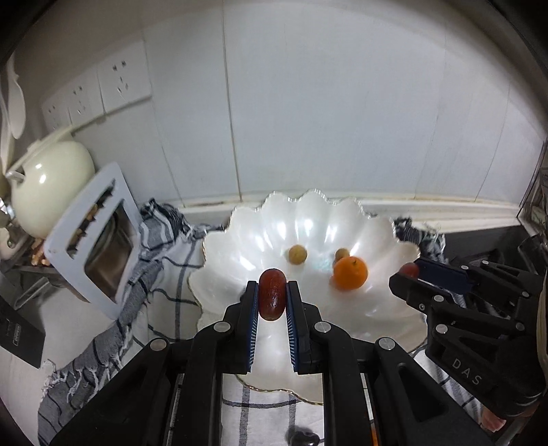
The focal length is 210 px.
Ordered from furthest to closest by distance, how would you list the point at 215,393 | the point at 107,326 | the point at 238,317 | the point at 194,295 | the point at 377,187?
the point at 377,187, the point at 107,326, the point at 194,295, the point at 238,317, the point at 215,393

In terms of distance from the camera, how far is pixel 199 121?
24.9cm

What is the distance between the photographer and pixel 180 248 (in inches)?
12.85

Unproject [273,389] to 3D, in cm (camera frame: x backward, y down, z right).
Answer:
(-14.0, 13.0, 0.2)

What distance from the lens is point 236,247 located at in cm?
28.0

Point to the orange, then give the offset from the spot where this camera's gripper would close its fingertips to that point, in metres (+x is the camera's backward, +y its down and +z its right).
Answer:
(349, 273), offset (-0.121, 0.017, 0.100)

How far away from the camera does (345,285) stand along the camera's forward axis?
0.256 m

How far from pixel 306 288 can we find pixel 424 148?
315 mm

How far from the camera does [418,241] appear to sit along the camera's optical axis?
0.284 metres

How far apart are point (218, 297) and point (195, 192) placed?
0.188 metres

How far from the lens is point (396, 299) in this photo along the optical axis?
9.09 inches

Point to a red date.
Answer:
(271,298)

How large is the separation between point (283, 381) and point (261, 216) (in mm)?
219

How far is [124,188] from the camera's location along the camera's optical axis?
270 mm

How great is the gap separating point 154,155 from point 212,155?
0.095 metres

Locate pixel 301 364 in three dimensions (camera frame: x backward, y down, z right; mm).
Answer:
(-60, 44, 10)

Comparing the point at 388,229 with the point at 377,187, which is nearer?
the point at 388,229

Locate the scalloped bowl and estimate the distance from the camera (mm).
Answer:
(394, 241), 266 mm

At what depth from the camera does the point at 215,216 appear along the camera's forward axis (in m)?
0.346

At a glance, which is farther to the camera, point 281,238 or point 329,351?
point 281,238
